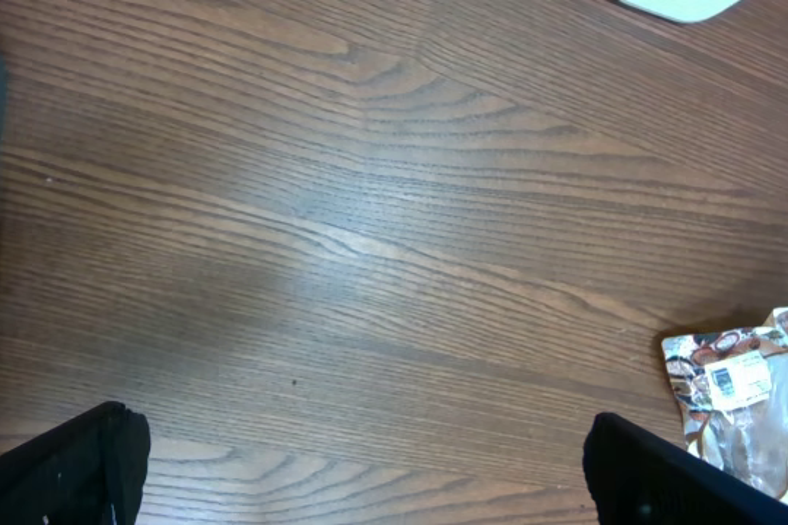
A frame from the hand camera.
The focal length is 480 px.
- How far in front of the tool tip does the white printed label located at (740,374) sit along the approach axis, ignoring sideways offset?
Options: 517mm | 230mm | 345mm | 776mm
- 230mm
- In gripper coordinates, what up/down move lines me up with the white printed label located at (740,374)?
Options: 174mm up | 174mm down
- 174mm down
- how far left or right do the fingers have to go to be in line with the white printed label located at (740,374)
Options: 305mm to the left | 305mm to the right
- 305mm to the right
